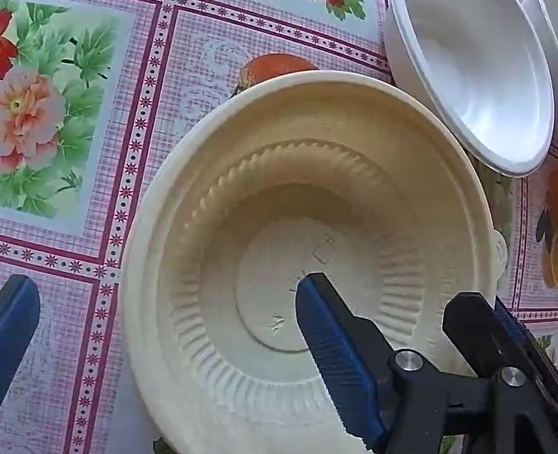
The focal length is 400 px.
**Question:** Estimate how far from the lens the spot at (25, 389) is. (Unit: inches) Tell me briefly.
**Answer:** About 5 inches.

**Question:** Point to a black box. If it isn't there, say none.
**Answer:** none

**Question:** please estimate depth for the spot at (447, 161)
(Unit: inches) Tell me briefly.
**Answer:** Close to 6 inches.

